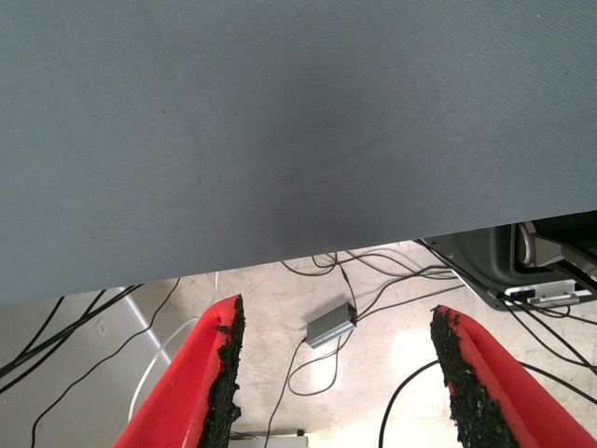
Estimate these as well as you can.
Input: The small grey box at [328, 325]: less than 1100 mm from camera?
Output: no
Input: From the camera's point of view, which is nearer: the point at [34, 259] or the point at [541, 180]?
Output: the point at [541, 180]
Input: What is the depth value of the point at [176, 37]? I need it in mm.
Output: approx. 174 mm
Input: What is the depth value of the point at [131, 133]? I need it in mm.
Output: approx. 200 mm
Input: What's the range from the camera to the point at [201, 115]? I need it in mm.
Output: approx. 193 mm
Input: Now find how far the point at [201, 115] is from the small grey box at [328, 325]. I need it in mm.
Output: approx. 1394 mm
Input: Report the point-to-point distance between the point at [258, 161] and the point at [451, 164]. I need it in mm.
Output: approx. 106 mm
